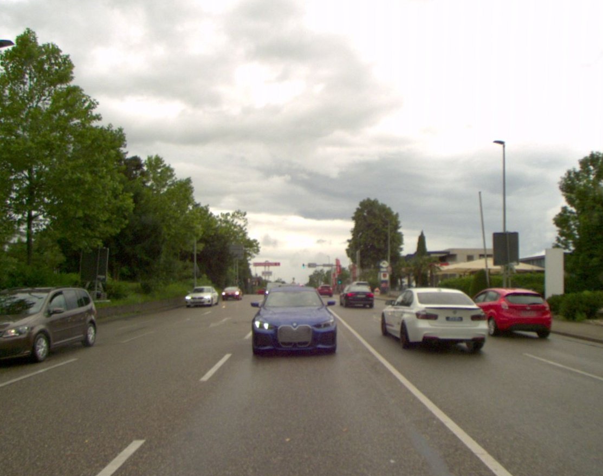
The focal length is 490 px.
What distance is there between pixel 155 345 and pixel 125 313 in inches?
501

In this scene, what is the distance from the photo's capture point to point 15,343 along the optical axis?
32.0 feet

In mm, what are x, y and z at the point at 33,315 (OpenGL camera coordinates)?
(-5911, -1729, -10728)

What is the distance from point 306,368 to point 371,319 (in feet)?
38.2

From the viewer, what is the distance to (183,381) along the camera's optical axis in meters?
8.32

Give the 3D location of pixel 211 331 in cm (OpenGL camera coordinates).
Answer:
(-325, -336, -1721)

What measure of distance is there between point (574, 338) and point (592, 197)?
27879 mm

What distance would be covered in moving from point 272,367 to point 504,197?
1973 centimetres

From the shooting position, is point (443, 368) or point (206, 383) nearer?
point (206, 383)

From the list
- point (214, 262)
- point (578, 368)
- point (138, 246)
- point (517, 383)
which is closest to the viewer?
point (517, 383)

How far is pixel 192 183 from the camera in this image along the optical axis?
38.9m

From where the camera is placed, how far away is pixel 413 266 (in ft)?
170

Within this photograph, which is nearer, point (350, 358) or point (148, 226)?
point (350, 358)

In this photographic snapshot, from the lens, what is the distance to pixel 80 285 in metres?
24.7

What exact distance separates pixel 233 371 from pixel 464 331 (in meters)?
4.47

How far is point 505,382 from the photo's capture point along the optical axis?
26.4 feet

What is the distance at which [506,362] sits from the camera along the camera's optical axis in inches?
385

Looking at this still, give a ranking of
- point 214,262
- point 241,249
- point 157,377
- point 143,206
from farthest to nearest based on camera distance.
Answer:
point 241,249 → point 214,262 → point 143,206 → point 157,377

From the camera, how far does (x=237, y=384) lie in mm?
7977

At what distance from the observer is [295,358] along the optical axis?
10559 millimetres

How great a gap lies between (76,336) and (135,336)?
4.83 meters

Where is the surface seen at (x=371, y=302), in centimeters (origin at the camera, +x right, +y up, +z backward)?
(403, -385, -2836)

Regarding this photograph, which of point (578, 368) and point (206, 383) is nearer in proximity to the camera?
point (206, 383)
